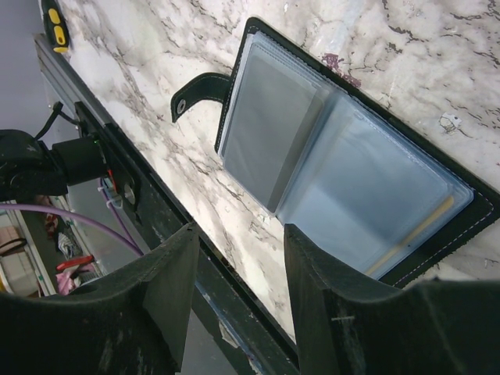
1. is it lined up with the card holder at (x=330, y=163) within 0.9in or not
no
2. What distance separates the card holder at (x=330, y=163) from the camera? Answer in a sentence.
The card holder at (x=330, y=163) sits 6in from the camera.
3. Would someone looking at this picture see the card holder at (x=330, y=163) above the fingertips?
Yes.
